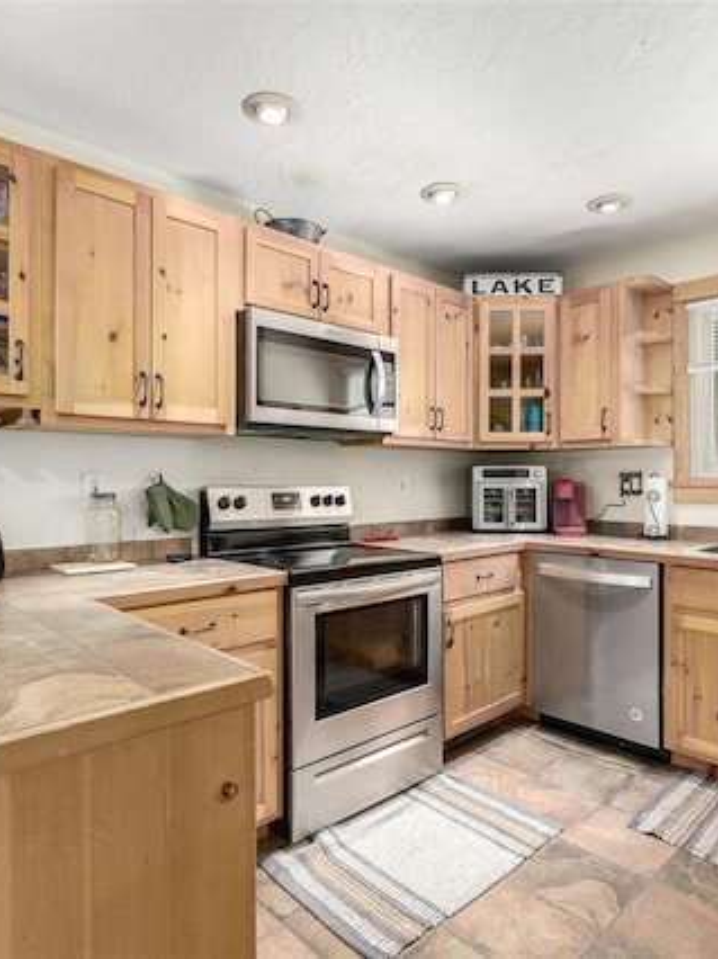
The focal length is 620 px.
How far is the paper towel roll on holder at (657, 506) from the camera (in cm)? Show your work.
Edges: (657, 474), (657, 539)
Actual size ≈ 32.3 cm
Size in the image = 539 − 474 = 65 px
Distance from the camera = focal length × actual size ÷ size in the image = 620 × 32.3 ÷ 65 = 308.1 cm
